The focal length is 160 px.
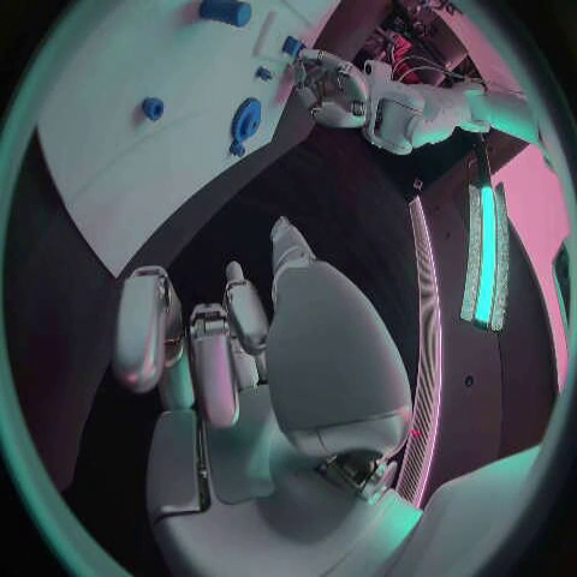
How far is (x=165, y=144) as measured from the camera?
0.11 meters

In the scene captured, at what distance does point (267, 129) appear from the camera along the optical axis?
0.30m

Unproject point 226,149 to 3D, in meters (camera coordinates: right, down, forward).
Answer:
(-0.097, -0.182, 0.222)

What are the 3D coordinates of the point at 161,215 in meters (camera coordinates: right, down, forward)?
(-0.166, -0.077, 0.172)

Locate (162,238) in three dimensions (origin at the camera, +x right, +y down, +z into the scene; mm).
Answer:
(-188, -60, 203)

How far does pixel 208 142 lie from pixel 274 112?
0.19m

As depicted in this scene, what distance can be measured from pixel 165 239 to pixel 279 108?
0.31 metres

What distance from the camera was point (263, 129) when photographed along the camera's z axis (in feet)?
0.94

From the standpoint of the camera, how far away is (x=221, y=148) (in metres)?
0.21

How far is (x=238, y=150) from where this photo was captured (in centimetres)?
23.1

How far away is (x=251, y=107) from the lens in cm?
18.2

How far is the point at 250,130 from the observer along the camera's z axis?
21.4cm

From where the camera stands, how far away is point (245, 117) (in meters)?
0.19

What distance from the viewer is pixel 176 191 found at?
17.4 centimetres
